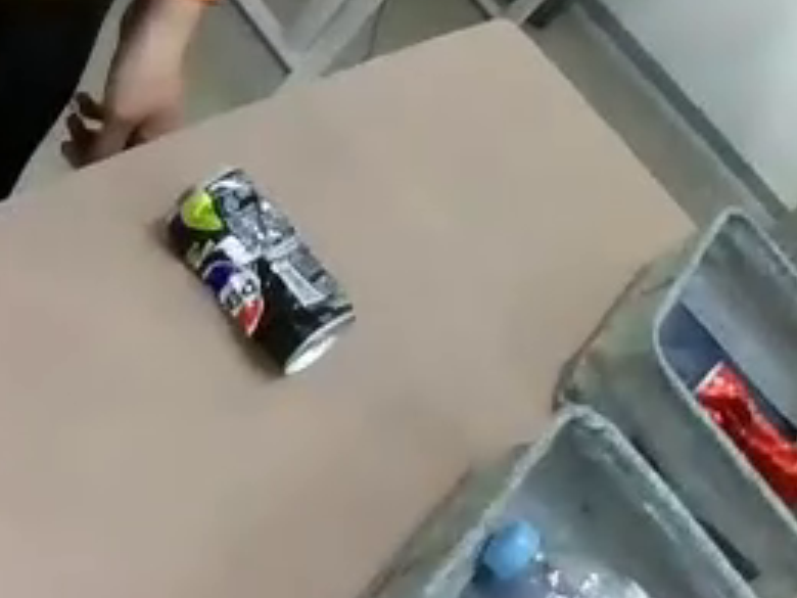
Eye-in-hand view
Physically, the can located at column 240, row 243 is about 11.2 cm in length.
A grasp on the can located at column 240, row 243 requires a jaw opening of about 5.7 cm.
